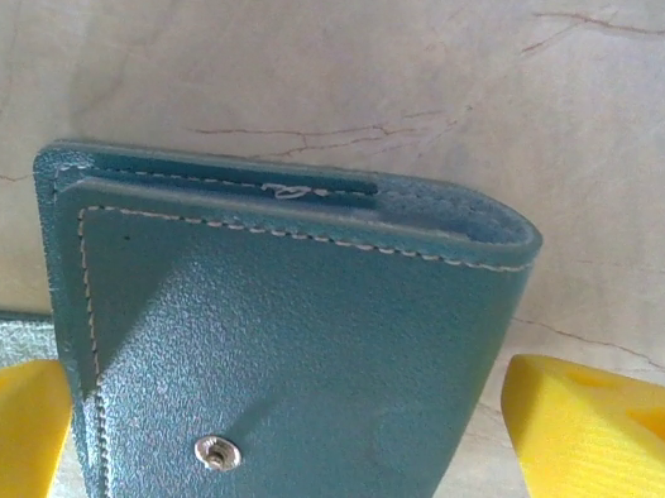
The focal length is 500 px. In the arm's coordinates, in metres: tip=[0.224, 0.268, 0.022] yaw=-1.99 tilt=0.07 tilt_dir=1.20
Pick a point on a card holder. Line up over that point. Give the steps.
Card holder: pixel (295, 320)
Spot straight below the gripper: (283, 383)
Error right in the image ≈ 0.003 m
Error up in the image ≈ 0.022 m
Image right, in the arm's axes = (cos(yaw), sin(yaw)) = (cos(-1.99), sin(-1.99)) = (-0.407, -0.913)
Image up, in the arm's axes = (-sin(yaw), cos(yaw)) = (0.913, -0.407)
Move = error right × image right + error up × image up = 0.003 × (-0.407, -0.913) + 0.022 × (0.913, -0.407) = (0.019, -0.012) m
Target = tip + move = (0.224, 0.268) + (0.019, -0.012) = (0.243, 0.256) m
Length of the move = √(0.019² + (-0.012)²) = 0.022 m
Lined up already (within 0.02 m)? 0.022 ≥ 0.02, so no
